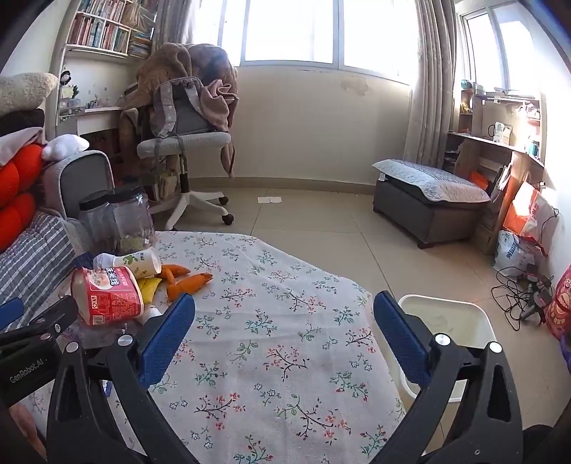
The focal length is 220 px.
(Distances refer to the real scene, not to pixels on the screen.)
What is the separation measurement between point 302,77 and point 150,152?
1.276 meters

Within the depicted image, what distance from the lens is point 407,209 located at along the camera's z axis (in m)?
1.084

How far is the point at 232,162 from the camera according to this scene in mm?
1110

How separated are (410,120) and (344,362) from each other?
1694mm

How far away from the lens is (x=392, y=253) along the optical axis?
3.162ft

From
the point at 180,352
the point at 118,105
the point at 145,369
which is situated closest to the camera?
the point at 145,369

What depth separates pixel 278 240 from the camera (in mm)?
1048

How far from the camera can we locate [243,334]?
0.278m

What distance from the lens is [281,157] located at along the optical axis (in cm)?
170.8

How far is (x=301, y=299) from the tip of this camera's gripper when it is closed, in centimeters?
23.0

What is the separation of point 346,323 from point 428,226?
91.3 cm

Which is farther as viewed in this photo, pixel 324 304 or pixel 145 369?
pixel 324 304

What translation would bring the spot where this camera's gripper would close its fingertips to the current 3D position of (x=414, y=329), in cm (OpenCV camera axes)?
(5.0, 0.2, -5.9)

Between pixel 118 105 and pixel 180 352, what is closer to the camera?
pixel 180 352

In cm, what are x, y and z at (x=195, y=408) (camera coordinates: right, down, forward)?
(-10.3, 19.9, 17.4)

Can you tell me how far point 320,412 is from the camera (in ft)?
0.583

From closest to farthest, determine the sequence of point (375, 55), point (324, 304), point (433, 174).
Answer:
point (324, 304) → point (433, 174) → point (375, 55)

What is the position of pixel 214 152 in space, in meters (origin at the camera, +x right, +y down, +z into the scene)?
(-0.600, -0.682, 1.694)

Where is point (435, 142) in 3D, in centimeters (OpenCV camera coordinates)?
(115.3, -69.9, 130.8)

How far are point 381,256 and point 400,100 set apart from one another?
1393 mm

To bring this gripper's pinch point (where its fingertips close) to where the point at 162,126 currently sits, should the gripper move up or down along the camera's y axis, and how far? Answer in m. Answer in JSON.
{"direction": "up", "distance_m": 0.552}

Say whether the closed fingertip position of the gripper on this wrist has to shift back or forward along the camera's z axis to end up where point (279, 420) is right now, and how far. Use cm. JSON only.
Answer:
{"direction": "forward", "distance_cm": 4.0}

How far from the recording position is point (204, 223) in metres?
1.161

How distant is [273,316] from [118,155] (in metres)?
1.566

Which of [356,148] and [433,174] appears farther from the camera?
[356,148]

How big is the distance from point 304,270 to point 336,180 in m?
1.477

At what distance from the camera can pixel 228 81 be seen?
1065mm
